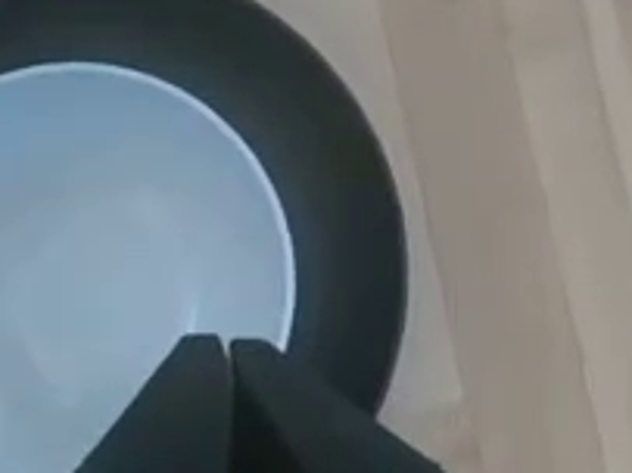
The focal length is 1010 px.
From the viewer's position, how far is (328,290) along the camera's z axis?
0.37 metres

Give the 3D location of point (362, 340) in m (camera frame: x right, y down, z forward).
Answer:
(0.015, 0.038, 0.374)

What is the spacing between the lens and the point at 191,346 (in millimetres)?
106

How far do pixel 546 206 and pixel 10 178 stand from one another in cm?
21.6

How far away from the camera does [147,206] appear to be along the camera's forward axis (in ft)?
1.23

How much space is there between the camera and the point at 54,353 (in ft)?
1.23

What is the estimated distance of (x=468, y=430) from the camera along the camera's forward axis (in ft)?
1.38

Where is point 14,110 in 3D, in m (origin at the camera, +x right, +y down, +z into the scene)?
(-0.107, -0.045, 0.347)

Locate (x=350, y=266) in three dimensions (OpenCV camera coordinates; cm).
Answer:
(1.0, 1.1, 37.3)

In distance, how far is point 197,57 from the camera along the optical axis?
1.203 feet

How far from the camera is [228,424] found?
0.298 ft

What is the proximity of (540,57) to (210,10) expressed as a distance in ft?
0.48

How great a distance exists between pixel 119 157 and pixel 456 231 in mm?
145

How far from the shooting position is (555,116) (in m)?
0.44

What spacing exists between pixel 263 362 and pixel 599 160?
0.36 meters

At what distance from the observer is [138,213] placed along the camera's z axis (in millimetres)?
376

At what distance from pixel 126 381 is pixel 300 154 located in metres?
0.11
